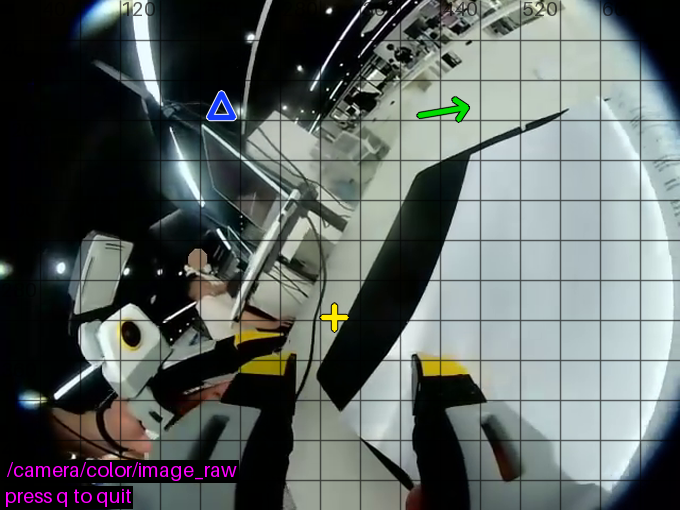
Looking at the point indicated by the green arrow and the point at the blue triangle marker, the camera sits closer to the point indicated by the green arrow.
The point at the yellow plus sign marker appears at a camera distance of 11.5 in.
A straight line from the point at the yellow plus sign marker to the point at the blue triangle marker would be 156.2 in long.
